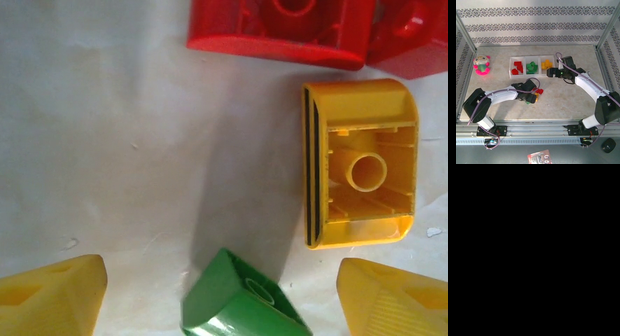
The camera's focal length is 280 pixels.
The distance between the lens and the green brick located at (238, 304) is 87 millimetres.
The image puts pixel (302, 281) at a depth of 119 millimetres.
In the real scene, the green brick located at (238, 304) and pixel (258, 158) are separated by 53 millimetres, point to point.
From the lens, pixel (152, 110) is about 105 millimetres away.
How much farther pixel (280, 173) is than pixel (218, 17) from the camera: 29 millimetres.
